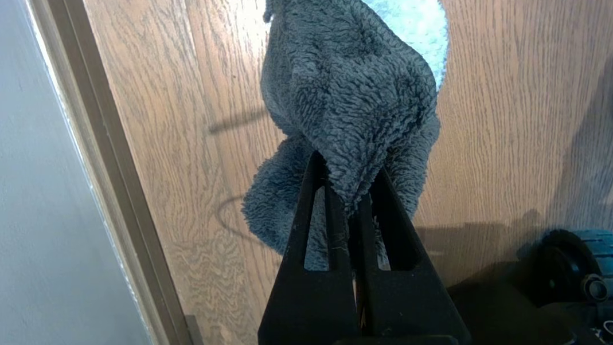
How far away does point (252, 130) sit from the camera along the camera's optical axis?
1.647ft

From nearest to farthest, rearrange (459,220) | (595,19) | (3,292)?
(3,292), (595,19), (459,220)

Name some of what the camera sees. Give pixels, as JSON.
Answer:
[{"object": "cloth", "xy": [346, 90]}]

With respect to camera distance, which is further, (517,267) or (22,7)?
(517,267)

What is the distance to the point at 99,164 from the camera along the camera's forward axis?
46.1cm

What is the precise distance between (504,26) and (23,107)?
530 millimetres

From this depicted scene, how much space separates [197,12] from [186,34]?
30 millimetres

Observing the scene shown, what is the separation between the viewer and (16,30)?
1.222 feet

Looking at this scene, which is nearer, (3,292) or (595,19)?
(3,292)

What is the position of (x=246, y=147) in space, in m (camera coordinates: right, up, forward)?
(-0.080, 0.034, 0.512)

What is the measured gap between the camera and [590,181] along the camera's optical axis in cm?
51.5

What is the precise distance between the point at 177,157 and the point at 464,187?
403mm

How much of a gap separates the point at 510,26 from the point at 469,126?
4.95 inches

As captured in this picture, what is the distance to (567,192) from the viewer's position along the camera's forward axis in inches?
20.60

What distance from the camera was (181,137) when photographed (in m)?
0.509

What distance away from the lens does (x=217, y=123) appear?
1.638 feet

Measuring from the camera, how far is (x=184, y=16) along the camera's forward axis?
447 millimetres

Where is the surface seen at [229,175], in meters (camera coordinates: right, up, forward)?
(-0.107, -0.004, 0.530)
